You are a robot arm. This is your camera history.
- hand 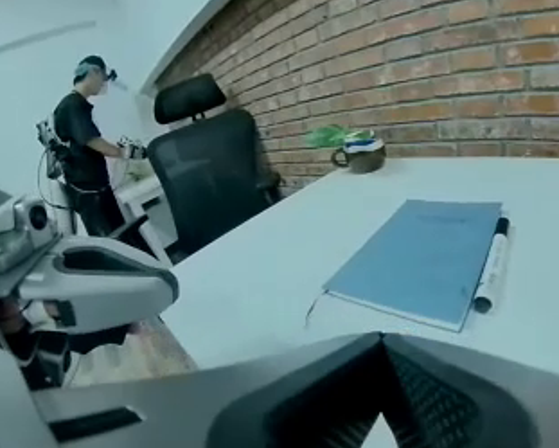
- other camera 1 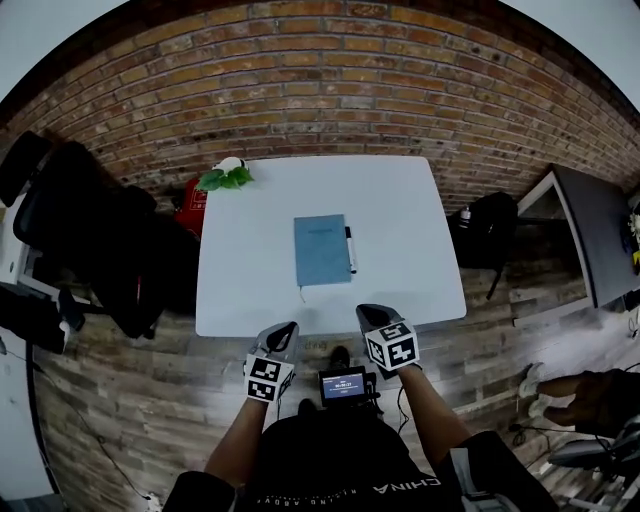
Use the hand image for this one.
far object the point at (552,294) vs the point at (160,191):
the point at (160,191)
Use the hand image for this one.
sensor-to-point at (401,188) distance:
18.3 inches
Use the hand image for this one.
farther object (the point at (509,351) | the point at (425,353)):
the point at (509,351)
